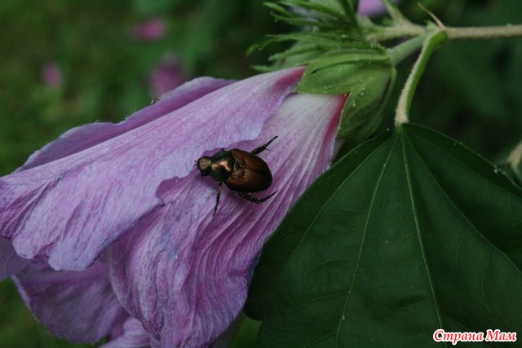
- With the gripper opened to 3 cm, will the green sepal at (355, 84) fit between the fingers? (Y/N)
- Y
